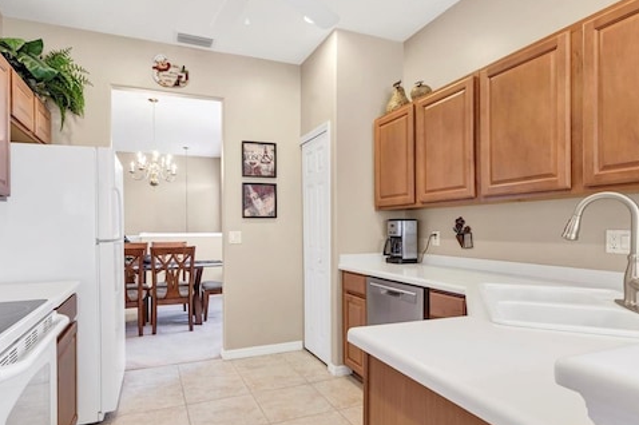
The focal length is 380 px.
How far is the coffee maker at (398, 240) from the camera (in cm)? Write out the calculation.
Opposite edges: (401, 218), (401, 263)
Physical size: about 35.8 cm
Size in the image = 263 - 218 = 45 px
Distance from the camera = focal length * physical size / size in the image = 380 * 35.8 / 45 = 302.3 cm
